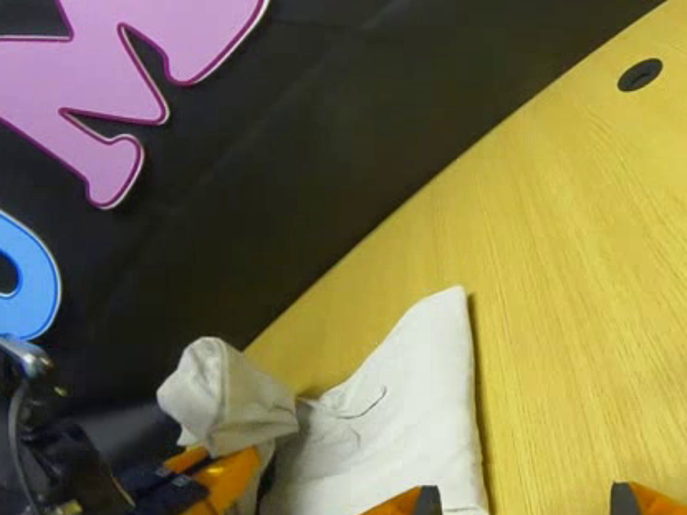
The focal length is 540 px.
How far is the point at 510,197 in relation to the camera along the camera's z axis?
1.648 feet

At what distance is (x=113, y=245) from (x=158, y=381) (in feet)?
1.069

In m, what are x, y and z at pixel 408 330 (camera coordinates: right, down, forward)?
(0.055, 0.072, 0.460)

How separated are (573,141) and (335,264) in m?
0.405

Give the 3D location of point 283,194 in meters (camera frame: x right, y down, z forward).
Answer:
(-0.079, -0.090, 0.683)

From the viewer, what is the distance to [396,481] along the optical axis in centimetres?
35.2

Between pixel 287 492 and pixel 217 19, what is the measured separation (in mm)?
550

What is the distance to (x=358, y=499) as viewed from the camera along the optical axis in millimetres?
377

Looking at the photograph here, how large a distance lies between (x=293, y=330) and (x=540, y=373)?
477 mm

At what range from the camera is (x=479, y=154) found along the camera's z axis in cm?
62.4

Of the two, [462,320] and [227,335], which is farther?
[227,335]

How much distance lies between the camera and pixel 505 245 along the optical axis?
456mm

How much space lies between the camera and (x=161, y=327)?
0.817 meters

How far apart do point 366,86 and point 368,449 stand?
43.7cm

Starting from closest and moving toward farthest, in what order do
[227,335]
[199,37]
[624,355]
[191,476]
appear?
[624,355] → [191,476] → [199,37] → [227,335]

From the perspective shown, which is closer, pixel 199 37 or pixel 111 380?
pixel 199 37

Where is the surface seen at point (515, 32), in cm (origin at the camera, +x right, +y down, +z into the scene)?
(18.1, -29.8, 54.3)

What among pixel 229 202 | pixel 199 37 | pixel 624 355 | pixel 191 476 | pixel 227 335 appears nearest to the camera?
pixel 624 355

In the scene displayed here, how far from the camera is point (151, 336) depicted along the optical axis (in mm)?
829

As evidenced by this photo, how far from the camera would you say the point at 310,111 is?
1.996 feet

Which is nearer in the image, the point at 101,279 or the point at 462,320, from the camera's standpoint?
the point at 462,320

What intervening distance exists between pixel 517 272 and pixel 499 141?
0.849 feet

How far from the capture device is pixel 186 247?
72.6cm
